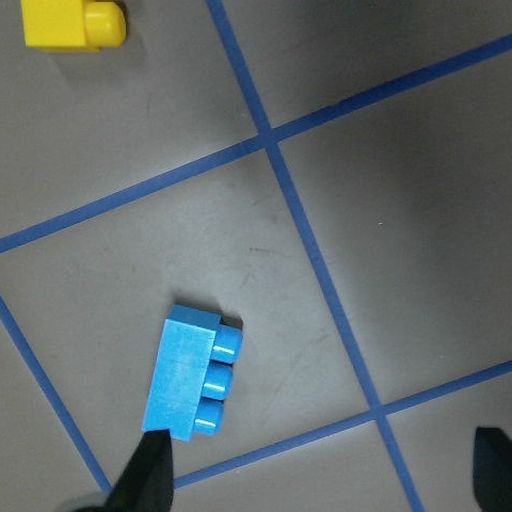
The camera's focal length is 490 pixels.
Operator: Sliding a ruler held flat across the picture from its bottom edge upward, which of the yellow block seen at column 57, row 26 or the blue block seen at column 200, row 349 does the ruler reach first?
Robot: the blue block
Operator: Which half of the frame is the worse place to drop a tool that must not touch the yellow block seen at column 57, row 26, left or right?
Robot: left
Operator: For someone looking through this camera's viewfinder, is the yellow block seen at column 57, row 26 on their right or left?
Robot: left
